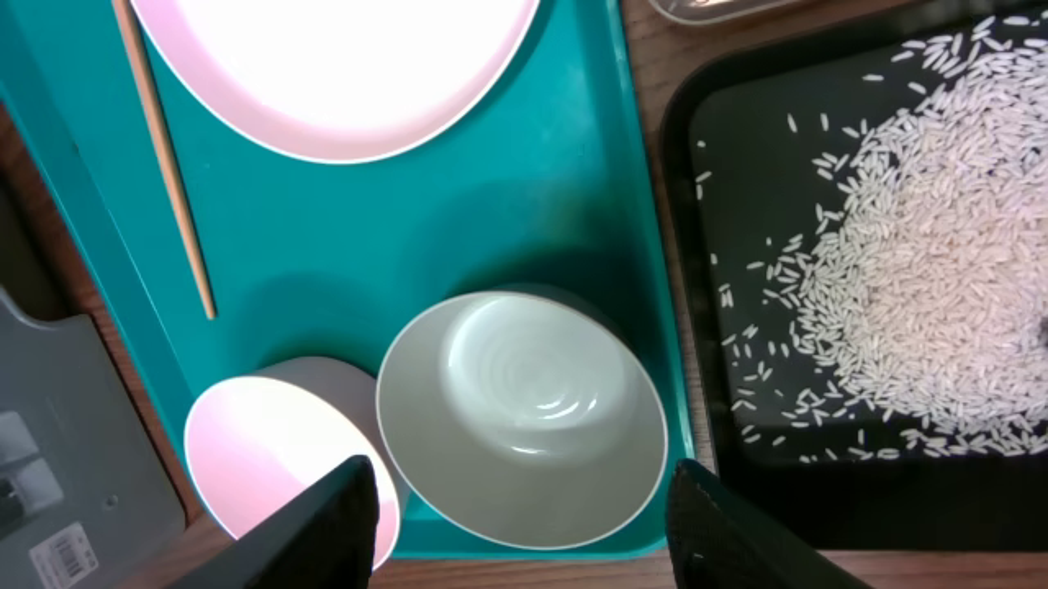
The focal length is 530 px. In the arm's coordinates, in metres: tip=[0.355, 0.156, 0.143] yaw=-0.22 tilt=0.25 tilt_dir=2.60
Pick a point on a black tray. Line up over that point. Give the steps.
Black tray: at (919, 501)
Going straight down, the gripper lands at: (601, 260)
Gap right in the image ≈ 0.142 m
Gap up in the image ≈ -0.095 m
Image right, in the arm's axes = (cos(yaw), sin(yaw)) = (cos(-0.22), sin(-0.22)) = (0.976, -0.218)
Image up, in the arm's axes = (-sin(yaw), cos(yaw)) = (0.218, 0.976)
Move = gap right × image right + gap up × image up = 0.142 × (0.976, -0.218) + (-0.095) × (0.218, 0.976) = (0.118, -0.124) m
New position = tip + move = (0.355, 0.156) + (0.118, -0.124) = (0.473, 0.032) m
Length of the move = √(0.118² + (-0.124)²) = 0.171 m
Lined up before the move (within 0.02 m)? 0.171 ≥ 0.02, so no
